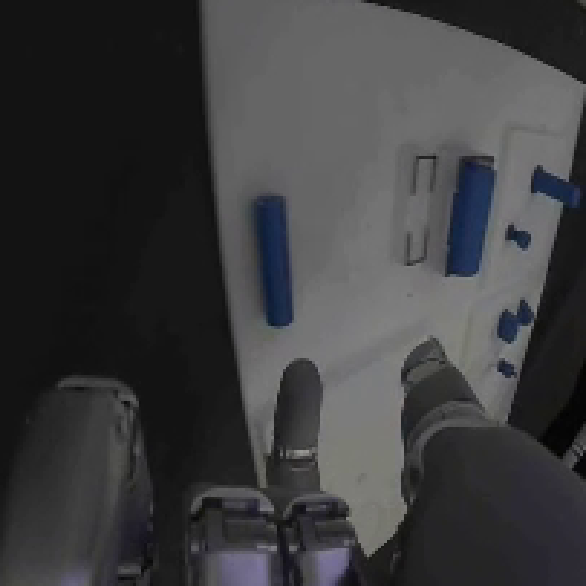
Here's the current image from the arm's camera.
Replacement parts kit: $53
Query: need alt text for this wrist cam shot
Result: A grey robotic hand reaches over a white board holding blue cylinders and small blue parts.
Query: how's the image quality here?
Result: Dim, low-res and a bit soft
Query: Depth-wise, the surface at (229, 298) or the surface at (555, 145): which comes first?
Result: I'd say the surface at (229, 298).
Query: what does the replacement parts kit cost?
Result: The replacement parts kit costs $53.
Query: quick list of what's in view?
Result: Blue cylinders, smaller blue pieces, a white board with black outline marks, and grey robot fingers.
